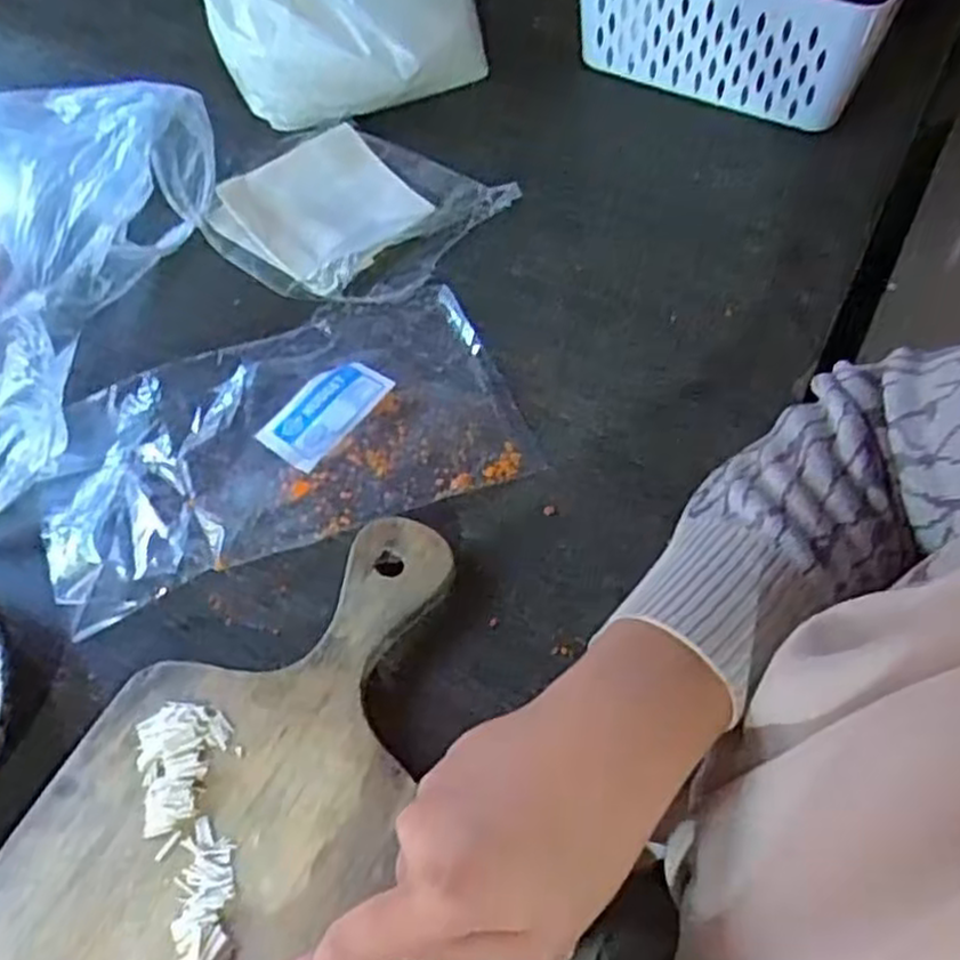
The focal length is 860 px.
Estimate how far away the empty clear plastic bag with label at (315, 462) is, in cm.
45.4
